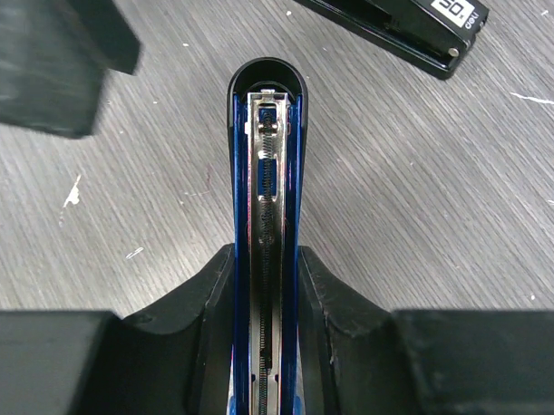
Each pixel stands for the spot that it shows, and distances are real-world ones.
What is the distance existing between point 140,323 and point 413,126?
0.640 feet

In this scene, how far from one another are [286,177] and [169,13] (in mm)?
198

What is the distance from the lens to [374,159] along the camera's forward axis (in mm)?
214

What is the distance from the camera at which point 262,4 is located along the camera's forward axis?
241 mm

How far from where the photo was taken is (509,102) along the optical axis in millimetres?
210

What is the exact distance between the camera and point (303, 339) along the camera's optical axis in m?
0.103

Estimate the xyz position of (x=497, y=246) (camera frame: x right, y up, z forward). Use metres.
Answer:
(0.122, -0.021, 0.198)

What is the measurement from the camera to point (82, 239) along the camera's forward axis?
0.228m

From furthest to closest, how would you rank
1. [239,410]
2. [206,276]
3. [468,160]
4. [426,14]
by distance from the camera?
[468,160], [426,14], [239,410], [206,276]

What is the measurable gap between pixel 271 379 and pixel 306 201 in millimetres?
113

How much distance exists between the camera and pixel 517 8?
8.63 inches

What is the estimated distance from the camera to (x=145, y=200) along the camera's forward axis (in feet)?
0.746

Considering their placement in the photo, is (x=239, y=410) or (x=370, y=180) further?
(x=370, y=180)

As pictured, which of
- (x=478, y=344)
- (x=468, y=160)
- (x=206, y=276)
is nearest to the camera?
(x=478, y=344)

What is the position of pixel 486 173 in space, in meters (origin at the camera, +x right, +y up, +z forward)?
(0.120, 0.020, 0.205)

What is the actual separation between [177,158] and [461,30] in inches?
6.97

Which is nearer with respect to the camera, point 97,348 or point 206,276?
point 97,348

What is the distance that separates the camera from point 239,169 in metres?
0.119

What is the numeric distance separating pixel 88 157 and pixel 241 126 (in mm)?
167

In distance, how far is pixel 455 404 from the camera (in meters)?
0.029

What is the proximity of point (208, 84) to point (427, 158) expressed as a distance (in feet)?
0.480

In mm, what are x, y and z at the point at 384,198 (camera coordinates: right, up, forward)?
(63, 5, 209)

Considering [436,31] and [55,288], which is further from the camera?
[55,288]
